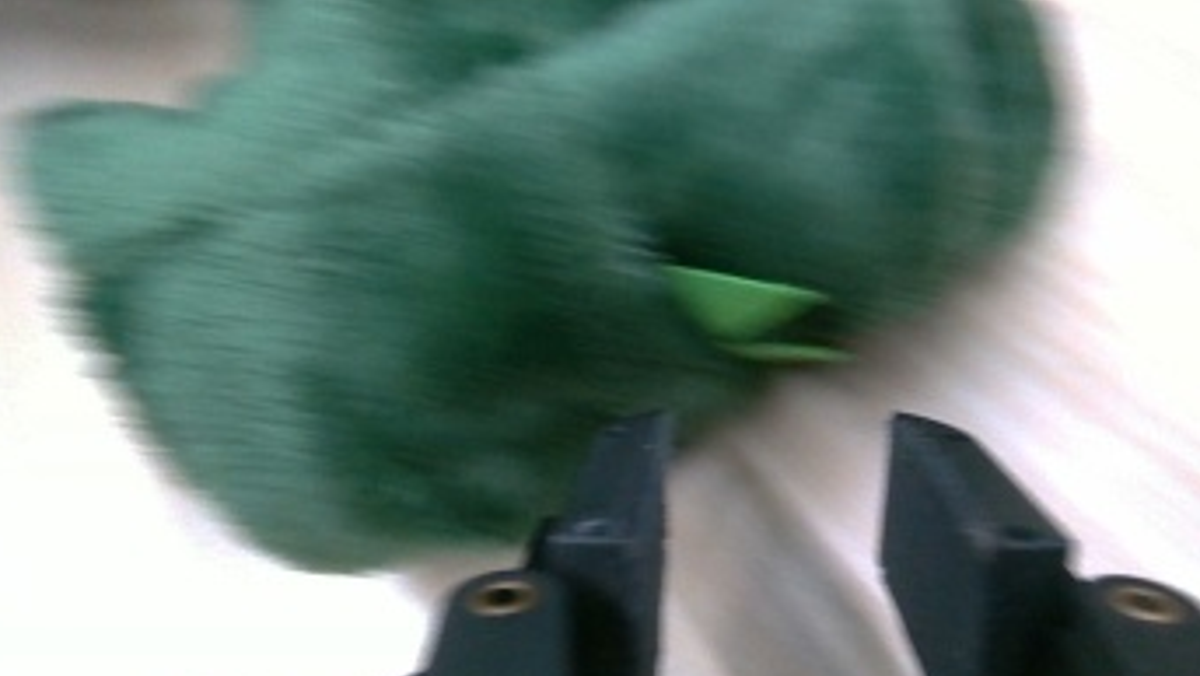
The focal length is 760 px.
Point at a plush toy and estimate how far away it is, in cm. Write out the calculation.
Position in the image: (519, 215)
Opposite edges: (78, 283), (935, 283)
Size in the image = 935 − 78 = 857 px
Physical size ≈ 12.6 cm
Distance = focal length × physical size / size in the image = 760 × 12.6 / 857 = 11.2 cm
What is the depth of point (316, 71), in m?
0.11
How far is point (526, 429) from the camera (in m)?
0.10
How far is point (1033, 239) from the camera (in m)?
0.15
